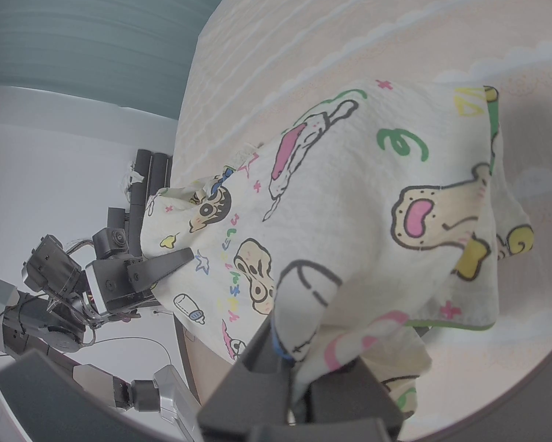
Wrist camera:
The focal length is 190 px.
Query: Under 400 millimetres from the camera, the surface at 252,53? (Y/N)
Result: Y
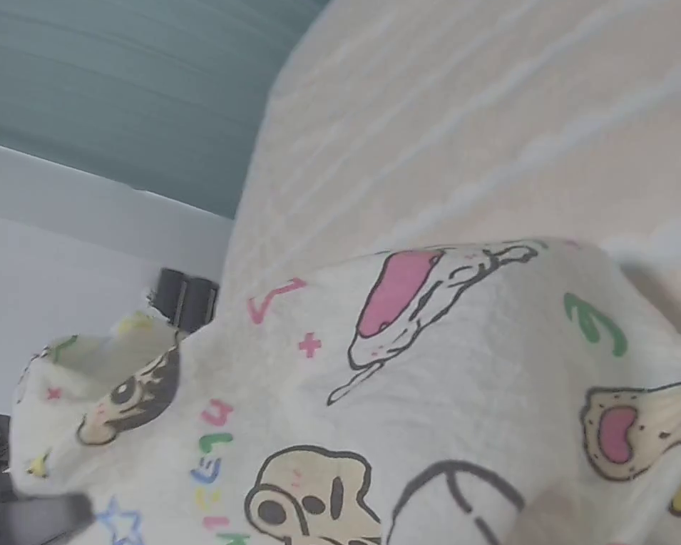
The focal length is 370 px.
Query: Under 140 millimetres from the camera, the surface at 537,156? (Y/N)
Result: N
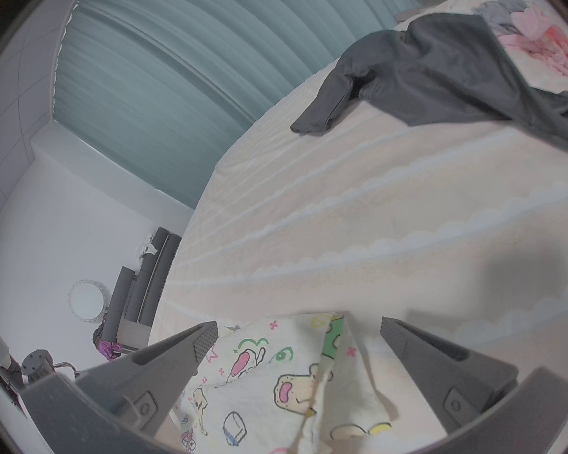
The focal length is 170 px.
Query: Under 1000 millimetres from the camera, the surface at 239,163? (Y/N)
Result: Y
